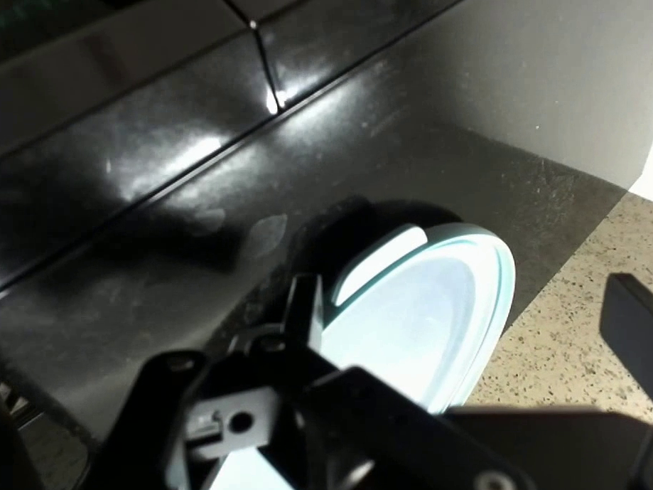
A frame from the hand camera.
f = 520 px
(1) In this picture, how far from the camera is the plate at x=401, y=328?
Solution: 250 mm
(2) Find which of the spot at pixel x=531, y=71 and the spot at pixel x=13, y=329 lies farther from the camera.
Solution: the spot at pixel x=531, y=71
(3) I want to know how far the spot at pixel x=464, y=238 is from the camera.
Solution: 222 mm
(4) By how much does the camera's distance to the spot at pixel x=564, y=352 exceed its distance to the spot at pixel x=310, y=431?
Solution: 345 mm
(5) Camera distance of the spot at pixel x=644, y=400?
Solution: 401 mm
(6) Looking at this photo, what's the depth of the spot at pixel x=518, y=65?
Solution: 222 mm
